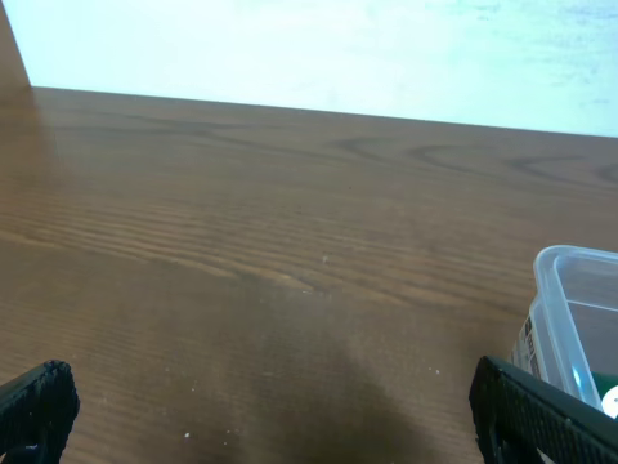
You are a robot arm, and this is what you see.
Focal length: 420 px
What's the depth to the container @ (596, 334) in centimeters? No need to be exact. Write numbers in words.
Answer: twenty-four centimetres
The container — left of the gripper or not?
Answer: nope
